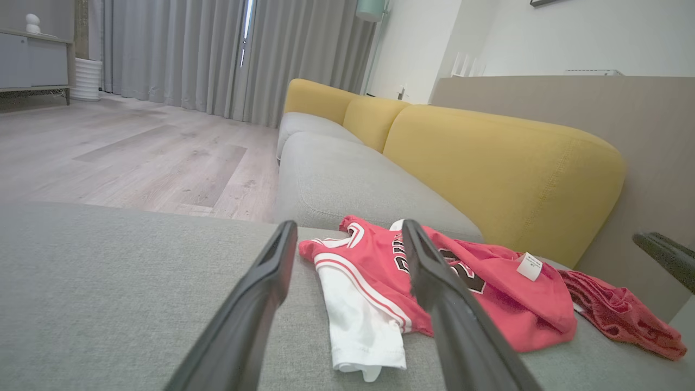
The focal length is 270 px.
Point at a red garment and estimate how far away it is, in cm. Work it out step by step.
Location: (621, 316)
Edges: (603, 334), (635, 296)
Size in pixels = sqrt((635 - 603)**2 + (334 - 296)**2) = 50 px
Actual size ~ 6.5 cm
Distance = focal length * actual size / size in pixels = 270 * 6.5 / 50 = 35.1 cm
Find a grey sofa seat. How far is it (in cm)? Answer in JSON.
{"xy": [341, 181], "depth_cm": 75.6}
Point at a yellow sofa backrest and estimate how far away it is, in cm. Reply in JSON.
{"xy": [529, 174], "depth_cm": 72.1}
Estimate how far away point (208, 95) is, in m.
3.114
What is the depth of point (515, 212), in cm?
74.2
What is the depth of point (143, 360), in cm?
17.5
